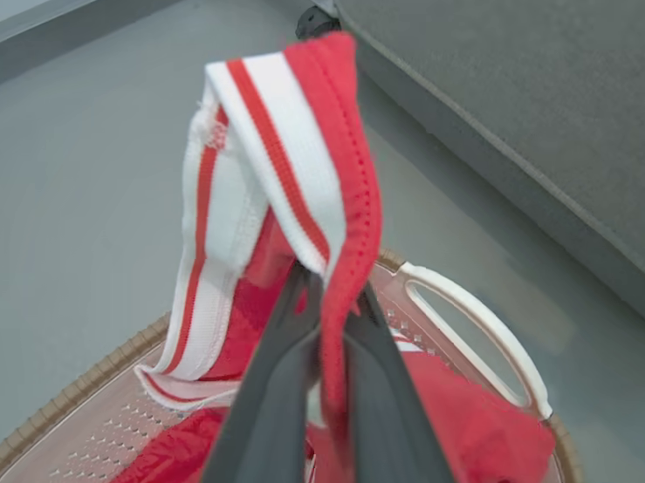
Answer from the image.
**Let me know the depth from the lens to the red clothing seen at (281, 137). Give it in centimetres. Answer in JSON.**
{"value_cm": 9.0}

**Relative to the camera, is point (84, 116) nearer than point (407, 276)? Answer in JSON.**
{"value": false}

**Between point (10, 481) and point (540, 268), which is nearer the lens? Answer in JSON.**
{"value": "point (10, 481)"}

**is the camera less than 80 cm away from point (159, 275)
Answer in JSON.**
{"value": true}

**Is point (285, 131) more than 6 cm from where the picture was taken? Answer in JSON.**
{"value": true}

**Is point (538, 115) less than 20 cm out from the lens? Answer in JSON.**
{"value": false}

